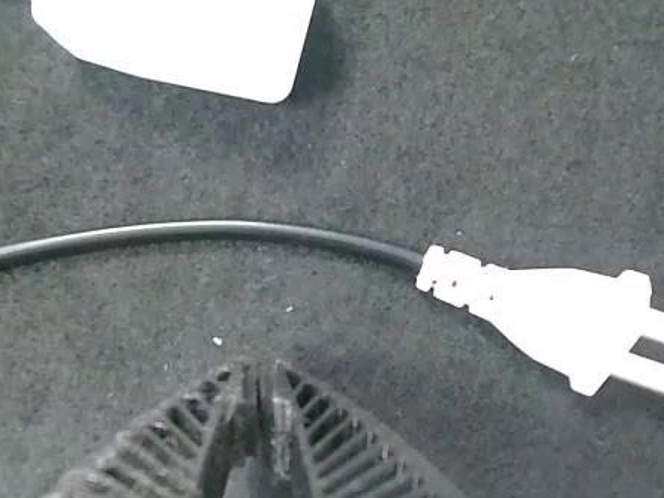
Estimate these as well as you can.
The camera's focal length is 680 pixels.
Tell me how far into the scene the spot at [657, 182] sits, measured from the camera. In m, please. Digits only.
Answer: 0.135
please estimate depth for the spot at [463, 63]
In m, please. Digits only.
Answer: 0.137
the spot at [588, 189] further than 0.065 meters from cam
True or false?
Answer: True
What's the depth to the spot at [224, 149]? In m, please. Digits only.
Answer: 0.135
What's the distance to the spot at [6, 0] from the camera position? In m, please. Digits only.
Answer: 0.138
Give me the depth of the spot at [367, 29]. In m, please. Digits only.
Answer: 0.137
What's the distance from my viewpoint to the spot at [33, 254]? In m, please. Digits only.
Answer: 0.132
